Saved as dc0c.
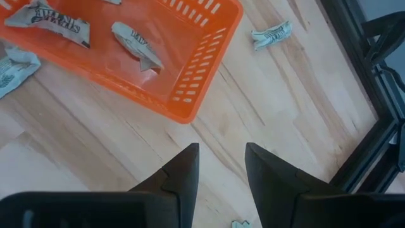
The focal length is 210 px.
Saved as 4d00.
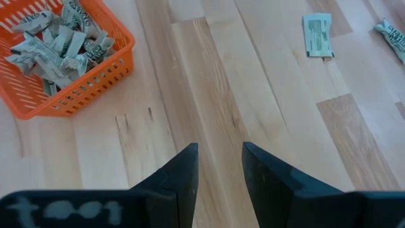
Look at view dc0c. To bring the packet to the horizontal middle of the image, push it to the right.
